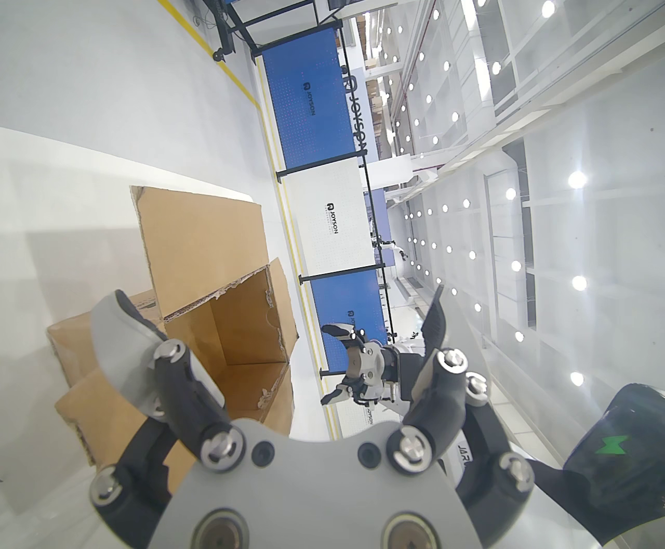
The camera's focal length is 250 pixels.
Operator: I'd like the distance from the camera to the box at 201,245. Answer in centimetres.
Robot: 28.4cm.
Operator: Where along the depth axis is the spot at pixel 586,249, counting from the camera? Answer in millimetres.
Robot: 3437mm.
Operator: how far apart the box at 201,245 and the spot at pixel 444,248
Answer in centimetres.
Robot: 787.2cm.
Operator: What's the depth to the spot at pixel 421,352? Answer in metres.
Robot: 0.492m.
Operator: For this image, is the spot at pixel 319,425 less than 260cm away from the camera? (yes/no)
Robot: No.
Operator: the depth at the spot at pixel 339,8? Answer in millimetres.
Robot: 2087mm.
